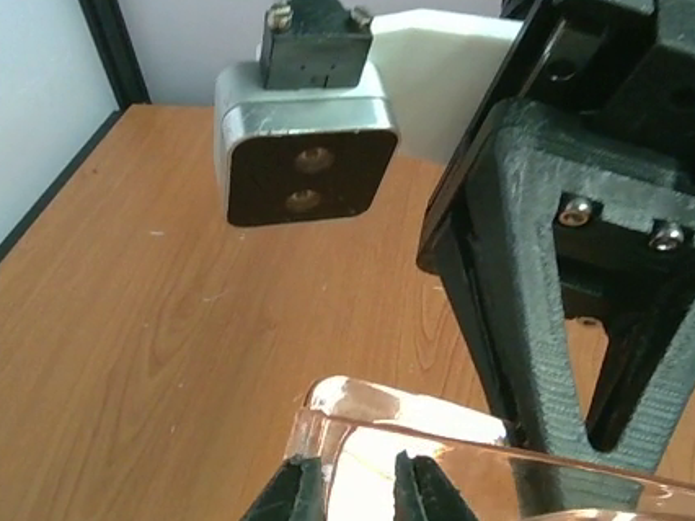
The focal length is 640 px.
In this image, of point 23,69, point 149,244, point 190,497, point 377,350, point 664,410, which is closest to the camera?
point 664,410

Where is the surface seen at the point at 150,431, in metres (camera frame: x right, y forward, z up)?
(-0.132, 0.426, -0.115)

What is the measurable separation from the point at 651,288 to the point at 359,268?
374mm

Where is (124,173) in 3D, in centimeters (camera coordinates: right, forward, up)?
(-22.5, 64.3, 8.7)

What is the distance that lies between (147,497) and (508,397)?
324mm

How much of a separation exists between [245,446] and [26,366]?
19.1cm

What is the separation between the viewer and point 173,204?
0.600m

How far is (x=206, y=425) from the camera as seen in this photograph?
1.396 ft

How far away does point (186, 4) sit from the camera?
0.705 m

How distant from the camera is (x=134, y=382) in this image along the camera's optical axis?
456 mm

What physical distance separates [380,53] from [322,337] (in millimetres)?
335

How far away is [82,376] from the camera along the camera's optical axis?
465 millimetres

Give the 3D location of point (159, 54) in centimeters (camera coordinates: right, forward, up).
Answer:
(-22.4, 75.7, 24.4)

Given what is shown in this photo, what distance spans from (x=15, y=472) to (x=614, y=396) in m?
0.404

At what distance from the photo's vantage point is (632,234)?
13.6 cm

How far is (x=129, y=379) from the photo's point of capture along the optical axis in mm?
459

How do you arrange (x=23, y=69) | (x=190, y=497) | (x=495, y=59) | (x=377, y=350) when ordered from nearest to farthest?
(x=495, y=59) → (x=190, y=497) → (x=377, y=350) → (x=23, y=69)

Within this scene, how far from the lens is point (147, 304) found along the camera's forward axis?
511mm

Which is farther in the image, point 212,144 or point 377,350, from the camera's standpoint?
point 212,144

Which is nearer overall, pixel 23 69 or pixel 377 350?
pixel 377 350

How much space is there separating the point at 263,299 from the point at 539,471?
0.396m

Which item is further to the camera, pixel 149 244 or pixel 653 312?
pixel 149 244

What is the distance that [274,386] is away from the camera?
17.46 inches
